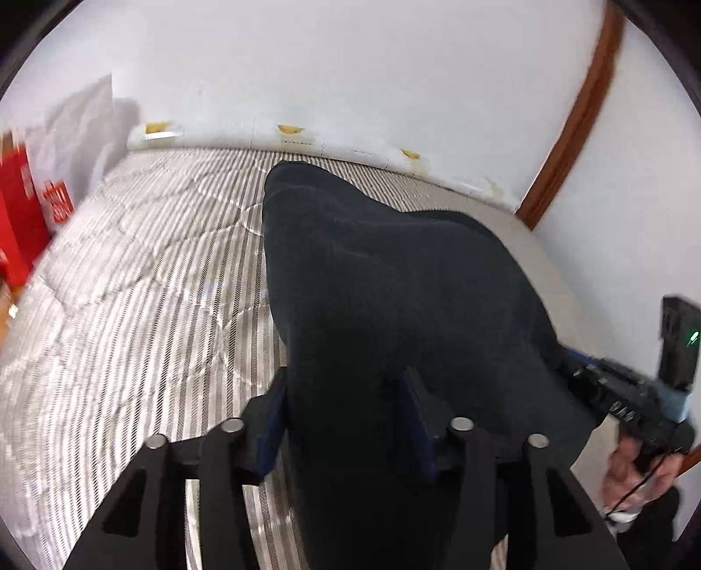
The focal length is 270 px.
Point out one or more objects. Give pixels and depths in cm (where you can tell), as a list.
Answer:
- grey-and-white striped quilted mattress (145, 262): 20.9 cm
- small garment (394, 280)

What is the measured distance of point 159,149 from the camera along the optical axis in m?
0.34

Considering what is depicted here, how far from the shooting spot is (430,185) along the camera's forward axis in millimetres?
508

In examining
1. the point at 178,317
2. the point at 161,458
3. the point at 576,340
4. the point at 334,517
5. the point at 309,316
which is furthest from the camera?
the point at 576,340

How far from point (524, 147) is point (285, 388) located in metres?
0.78

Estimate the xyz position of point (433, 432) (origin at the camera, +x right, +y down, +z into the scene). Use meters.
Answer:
(0.029, 0.045, 0.081)

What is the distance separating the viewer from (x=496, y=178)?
0.59m

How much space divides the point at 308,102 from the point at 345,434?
0.53 meters

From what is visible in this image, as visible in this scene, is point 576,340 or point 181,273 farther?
point 576,340

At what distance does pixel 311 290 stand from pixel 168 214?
0.23m

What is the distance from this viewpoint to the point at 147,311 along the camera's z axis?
0.597 feet

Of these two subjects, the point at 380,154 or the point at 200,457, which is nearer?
the point at 200,457

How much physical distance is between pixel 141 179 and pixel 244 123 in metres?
0.21

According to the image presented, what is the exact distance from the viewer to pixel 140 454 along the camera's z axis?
61mm

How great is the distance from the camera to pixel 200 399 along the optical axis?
6.23 inches

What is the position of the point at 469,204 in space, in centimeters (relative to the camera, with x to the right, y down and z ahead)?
(26.5, -21.1, 51.7)

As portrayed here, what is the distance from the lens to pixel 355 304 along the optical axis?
0.567 feet

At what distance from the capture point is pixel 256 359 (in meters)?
0.19
